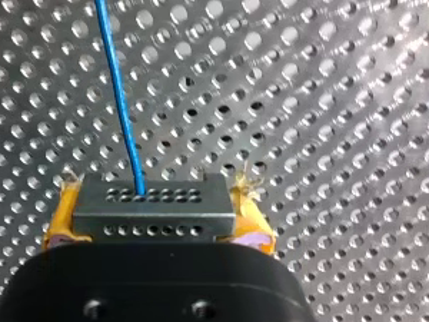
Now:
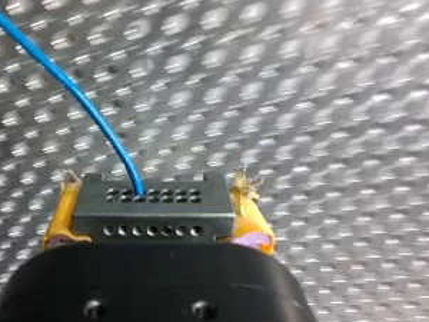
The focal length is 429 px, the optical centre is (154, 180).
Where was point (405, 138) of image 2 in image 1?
out of view
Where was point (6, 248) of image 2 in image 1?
hidden
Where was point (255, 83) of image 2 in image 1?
out of view
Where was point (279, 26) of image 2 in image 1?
out of view
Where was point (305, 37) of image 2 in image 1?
out of view
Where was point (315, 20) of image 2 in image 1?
out of view
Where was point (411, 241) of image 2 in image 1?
out of view
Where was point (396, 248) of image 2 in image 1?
out of view
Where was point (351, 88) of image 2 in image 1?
out of view
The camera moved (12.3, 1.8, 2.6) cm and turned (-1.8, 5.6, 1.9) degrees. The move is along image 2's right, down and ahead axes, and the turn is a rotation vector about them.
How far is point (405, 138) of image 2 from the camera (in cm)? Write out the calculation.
Same point in image 1: out of view, so can't triangulate
Estimated depth ≈ 24.2 cm
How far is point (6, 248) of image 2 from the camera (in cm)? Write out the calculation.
Same point in image 1: hidden, so can't triangulate
Estimated depth ≈ 30.5 cm
